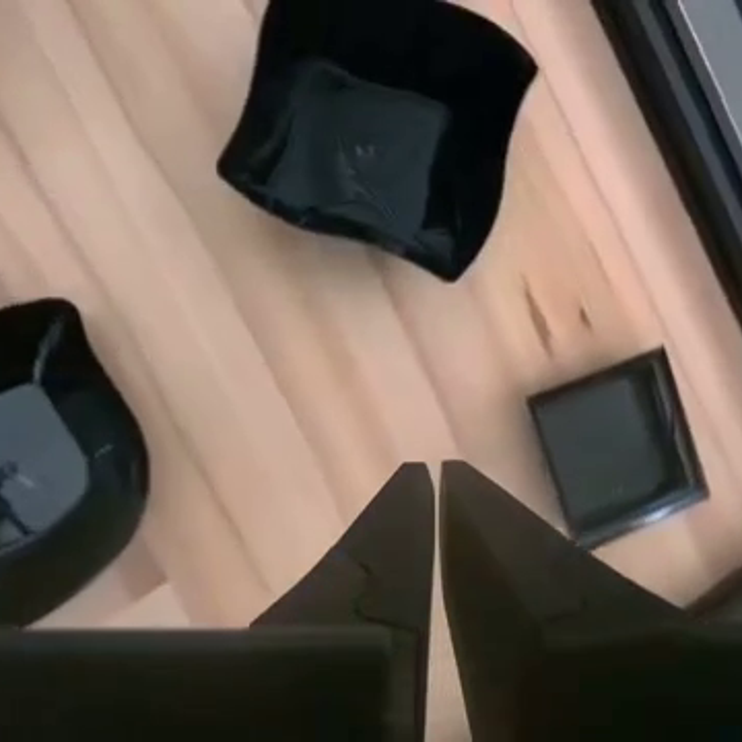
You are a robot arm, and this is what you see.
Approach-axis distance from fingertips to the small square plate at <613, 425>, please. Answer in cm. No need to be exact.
14
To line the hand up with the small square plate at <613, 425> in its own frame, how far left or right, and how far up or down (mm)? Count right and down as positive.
80, 53
